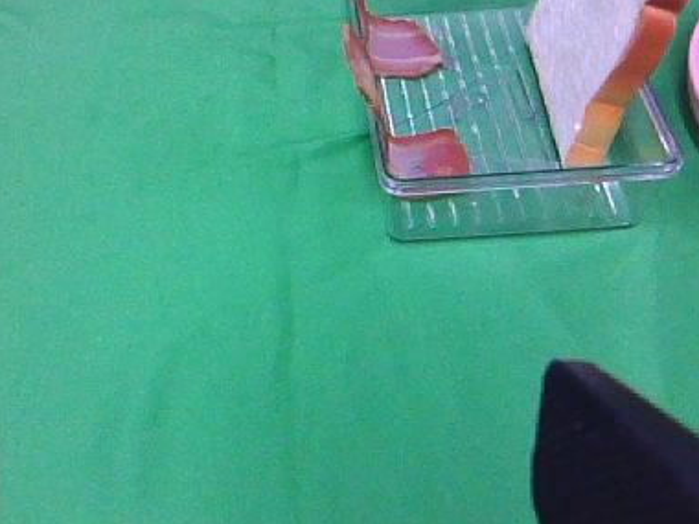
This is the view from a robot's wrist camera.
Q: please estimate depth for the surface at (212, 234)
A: It's roughly 17.7 inches from the lens.
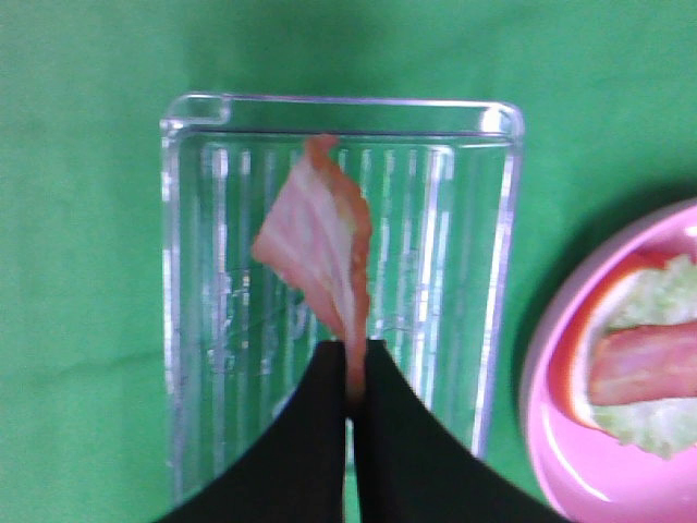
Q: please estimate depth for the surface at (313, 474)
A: It's roughly 2.7 inches from the lens.
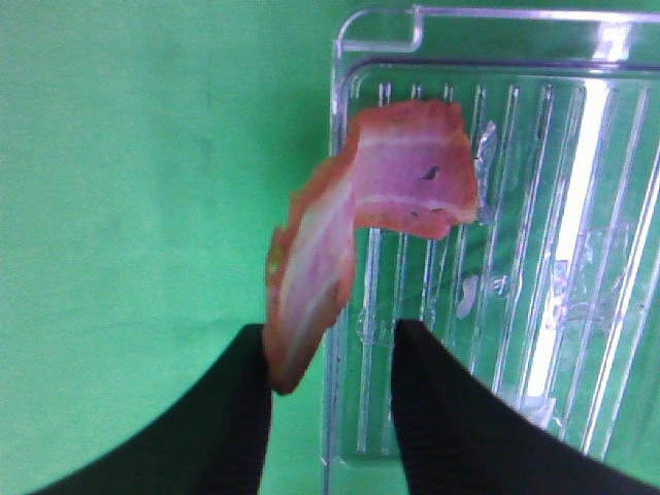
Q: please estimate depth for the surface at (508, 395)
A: It's roughly 8.6 inches from the lens.
